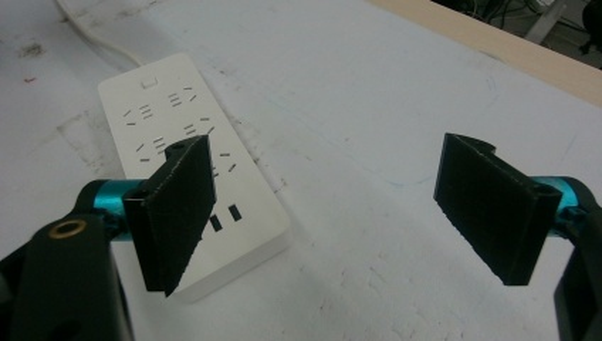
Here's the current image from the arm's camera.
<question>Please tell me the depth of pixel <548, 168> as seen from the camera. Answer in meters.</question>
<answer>0.249</answer>
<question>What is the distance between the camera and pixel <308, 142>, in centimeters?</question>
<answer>27.2</answer>
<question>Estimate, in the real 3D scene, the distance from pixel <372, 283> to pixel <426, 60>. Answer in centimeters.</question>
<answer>24.2</answer>
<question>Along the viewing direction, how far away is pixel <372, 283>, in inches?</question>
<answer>8.1</answer>
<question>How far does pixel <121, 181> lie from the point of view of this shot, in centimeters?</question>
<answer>8.5</answer>
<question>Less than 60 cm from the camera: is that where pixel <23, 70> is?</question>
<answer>yes</answer>
